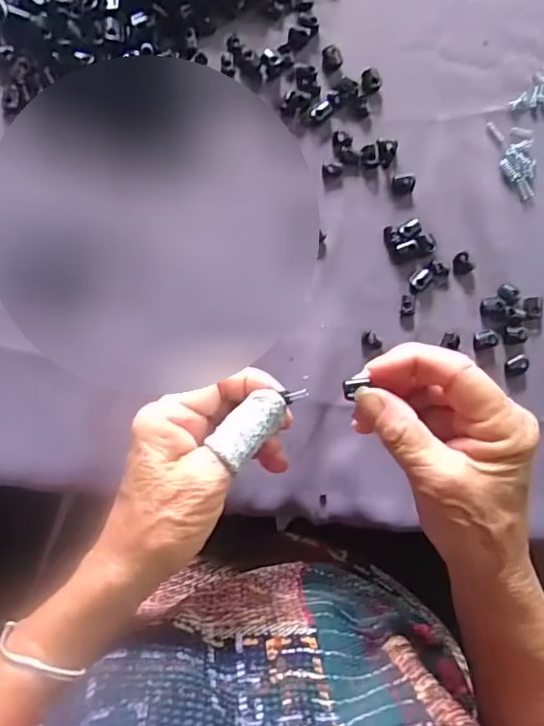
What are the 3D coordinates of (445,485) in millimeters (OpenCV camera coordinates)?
(79, 56, 243)

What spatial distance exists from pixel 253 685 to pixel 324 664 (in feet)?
0.132

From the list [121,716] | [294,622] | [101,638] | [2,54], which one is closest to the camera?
[121,716]

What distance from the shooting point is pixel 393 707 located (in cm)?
24.3

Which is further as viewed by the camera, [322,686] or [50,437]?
[50,437]

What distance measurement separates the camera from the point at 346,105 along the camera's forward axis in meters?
0.367

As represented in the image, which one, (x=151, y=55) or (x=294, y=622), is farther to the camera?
(x=151, y=55)

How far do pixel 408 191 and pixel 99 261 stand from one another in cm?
21.5

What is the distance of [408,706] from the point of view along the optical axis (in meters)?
0.242

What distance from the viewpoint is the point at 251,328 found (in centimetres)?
35.6

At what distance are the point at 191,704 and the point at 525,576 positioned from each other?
169 mm

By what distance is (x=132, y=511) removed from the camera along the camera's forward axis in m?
0.252

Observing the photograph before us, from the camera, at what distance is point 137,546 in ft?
0.812

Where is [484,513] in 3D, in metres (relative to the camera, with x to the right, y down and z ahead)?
(0.098, 0.070, 0.245)

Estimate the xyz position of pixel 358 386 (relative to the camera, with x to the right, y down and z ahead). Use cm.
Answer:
(4.3, 1.2, 26.1)

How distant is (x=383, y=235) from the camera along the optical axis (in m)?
0.364

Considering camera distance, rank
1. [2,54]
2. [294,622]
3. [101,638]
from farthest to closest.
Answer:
1. [2,54]
2. [294,622]
3. [101,638]

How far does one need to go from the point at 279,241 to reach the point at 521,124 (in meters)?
0.198

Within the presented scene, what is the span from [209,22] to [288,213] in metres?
0.138

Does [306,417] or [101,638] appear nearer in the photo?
[101,638]

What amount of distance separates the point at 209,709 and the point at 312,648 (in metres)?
0.072

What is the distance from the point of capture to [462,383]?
0.804 ft

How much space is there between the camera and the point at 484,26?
382 mm
